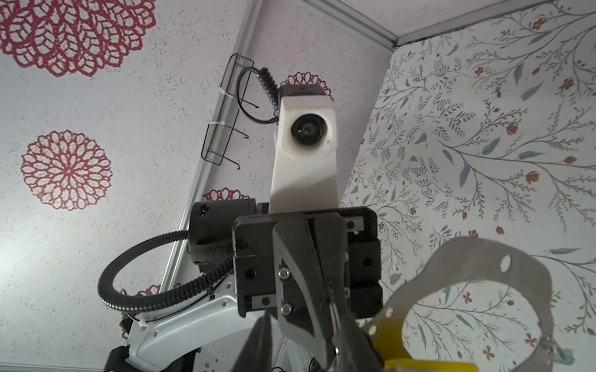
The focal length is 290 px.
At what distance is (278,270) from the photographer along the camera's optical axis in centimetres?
17.7

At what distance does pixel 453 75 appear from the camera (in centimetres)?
51.7

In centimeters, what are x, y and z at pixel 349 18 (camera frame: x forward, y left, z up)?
(72.0, -13.4, 40.5)

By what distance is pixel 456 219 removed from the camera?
0.444 metres

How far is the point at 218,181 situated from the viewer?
2.471 feet

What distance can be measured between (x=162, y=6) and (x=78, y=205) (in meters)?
0.462

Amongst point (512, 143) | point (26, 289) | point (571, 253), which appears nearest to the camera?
point (571, 253)

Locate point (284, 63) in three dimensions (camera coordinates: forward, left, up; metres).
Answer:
(0.729, 0.034, 0.297)

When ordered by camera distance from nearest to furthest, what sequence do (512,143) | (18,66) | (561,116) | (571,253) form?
(571,253) < (561,116) < (512,143) < (18,66)

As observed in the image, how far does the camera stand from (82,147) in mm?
657

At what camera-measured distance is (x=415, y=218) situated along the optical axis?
52.3 cm

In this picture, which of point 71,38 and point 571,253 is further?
point 71,38

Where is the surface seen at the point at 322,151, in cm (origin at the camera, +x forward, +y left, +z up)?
(17.9, -1.5, 2.0)

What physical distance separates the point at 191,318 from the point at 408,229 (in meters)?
0.383

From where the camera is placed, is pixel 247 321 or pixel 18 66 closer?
pixel 247 321

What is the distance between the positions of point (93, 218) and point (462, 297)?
0.767 meters

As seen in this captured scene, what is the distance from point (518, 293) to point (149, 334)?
43.3 cm

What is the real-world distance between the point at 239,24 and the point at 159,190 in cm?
42.1

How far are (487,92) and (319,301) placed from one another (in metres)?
0.463

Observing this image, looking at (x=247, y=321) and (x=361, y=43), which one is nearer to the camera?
(x=247, y=321)

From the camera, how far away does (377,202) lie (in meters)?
0.637

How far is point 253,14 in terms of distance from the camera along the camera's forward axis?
0.662 m

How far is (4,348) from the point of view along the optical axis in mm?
717
